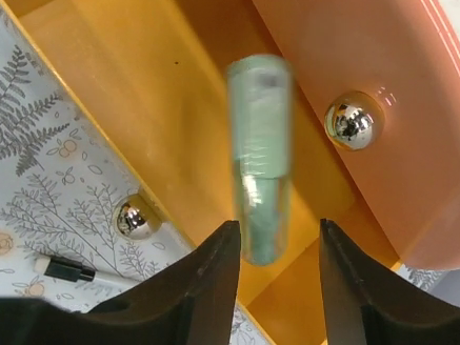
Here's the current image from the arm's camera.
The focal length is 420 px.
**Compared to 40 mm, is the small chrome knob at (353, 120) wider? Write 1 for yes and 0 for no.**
0

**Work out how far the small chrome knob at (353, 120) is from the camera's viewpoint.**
156 mm

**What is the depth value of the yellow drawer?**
219 mm

